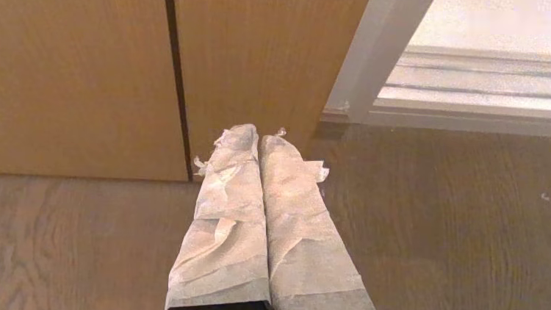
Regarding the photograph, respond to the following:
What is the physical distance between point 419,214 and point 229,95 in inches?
16.39

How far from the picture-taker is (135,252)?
700 mm

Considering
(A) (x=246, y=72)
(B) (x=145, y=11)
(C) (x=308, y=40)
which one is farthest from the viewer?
(A) (x=246, y=72)

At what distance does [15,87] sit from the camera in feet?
1.580

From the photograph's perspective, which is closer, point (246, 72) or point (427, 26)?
point (246, 72)

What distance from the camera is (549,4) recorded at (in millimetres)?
897

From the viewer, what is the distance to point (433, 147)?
841 millimetres

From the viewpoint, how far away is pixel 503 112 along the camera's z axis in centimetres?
82.1

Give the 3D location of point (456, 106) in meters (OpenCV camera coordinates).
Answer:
(0.283, -0.078, 0.806)

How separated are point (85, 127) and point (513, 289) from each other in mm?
659

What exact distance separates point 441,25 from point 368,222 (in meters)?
0.359

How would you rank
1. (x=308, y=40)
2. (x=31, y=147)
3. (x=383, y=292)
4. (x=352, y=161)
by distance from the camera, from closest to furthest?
(x=308, y=40) < (x=31, y=147) < (x=383, y=292) < (x=352, y=161)

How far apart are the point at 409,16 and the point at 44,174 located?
1.852 feet

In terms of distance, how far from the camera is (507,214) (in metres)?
0.807

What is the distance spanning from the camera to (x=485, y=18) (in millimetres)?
866

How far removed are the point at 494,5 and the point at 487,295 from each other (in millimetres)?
488

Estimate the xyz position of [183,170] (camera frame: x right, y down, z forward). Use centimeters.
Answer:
(-13.8, 2.3, 69.9)

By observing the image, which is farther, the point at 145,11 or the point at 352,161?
the point at 352,161

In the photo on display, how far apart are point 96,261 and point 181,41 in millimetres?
412

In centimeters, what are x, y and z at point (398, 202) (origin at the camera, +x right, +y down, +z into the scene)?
(19.1, 7.5, 79.0)

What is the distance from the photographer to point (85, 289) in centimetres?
66.8

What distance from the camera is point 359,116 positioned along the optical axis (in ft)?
2.685

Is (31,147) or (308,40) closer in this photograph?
(308,40)
